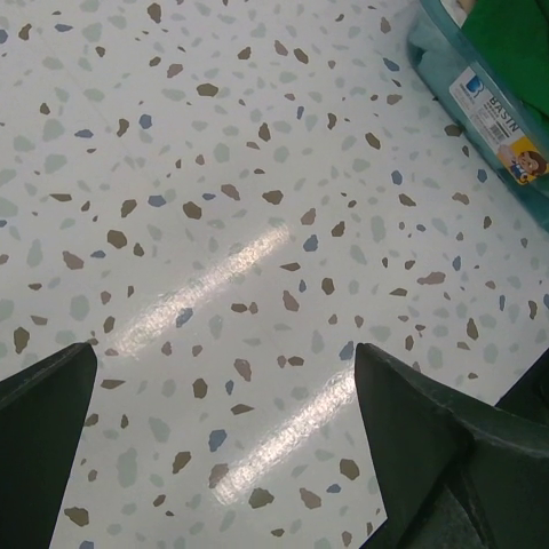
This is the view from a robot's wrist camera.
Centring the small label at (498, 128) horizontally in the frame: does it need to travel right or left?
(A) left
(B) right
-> (A)
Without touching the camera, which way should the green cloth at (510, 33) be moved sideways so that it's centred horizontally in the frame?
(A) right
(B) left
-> (B)
